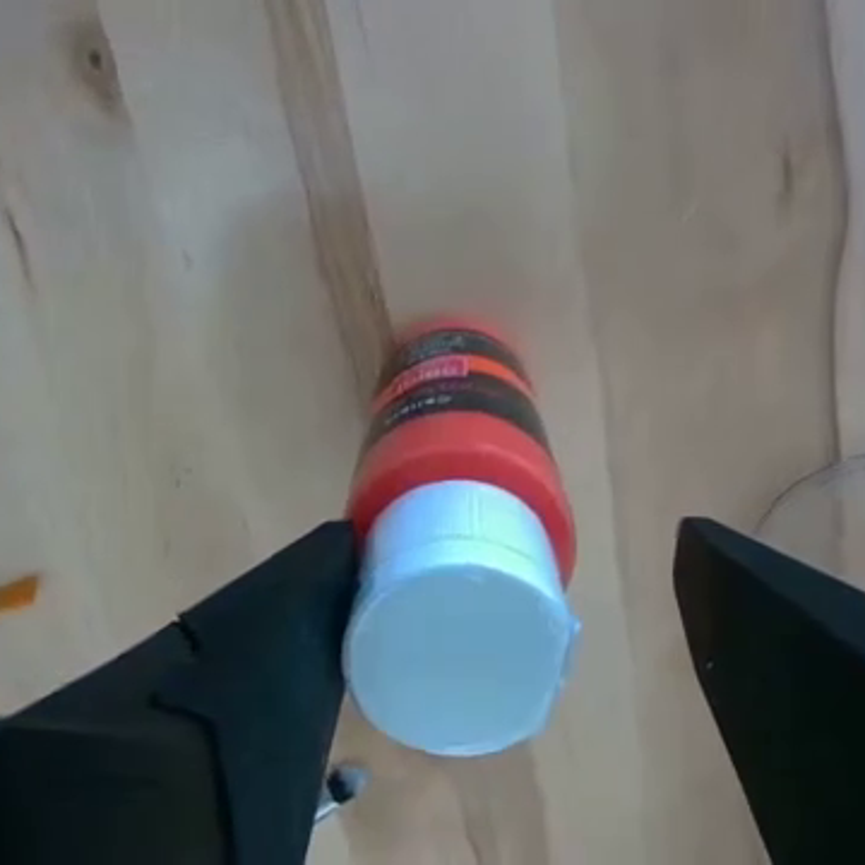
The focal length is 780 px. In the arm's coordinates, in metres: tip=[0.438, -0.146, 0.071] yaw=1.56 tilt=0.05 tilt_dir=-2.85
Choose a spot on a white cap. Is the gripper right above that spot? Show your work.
White cap: at (460, 635)
Spot straight below the gripper: (535, 557)
Offset right in the image ≈ -0.010 m
Offset up in the image ≈ 0.003 m
Image right, in the arm's axes = (cos(yaw), sin(yaw)) = (cos(1.56), sin(1.56)) = (0.011, 1.000)
Image up, in the arm's axes = (-sin(yaw), cos(yaw)) = (-1.000, 0.011)
Move = offset right × image right + offset up × image up = -0.010 × (0.011, 1.000) + 0.003 × (-1.000, 0.011) = (-0.003, -0.010) m
Goal = tip + move = (0.438, -0.146) + (-0.003, -0.010) = (0.435, -0.156) m
Distance to move = √((-0.003)² + (-0.010)²) = 0.010 m
Lined up (within 0.02 m)? 0.010 < 0.02, so yes
